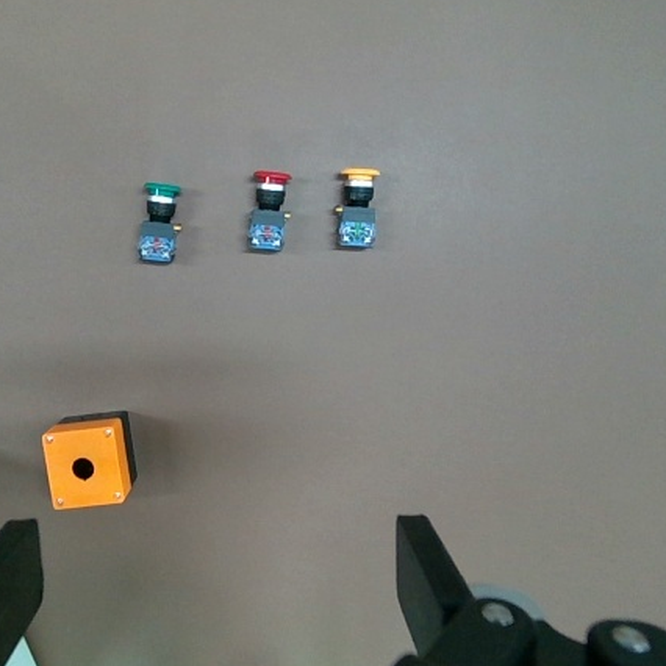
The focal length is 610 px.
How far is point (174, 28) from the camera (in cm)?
60.9
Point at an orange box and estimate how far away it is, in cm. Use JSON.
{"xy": [89, 446], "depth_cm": 58.9}
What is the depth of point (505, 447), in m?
0.647
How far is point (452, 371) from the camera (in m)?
0.639
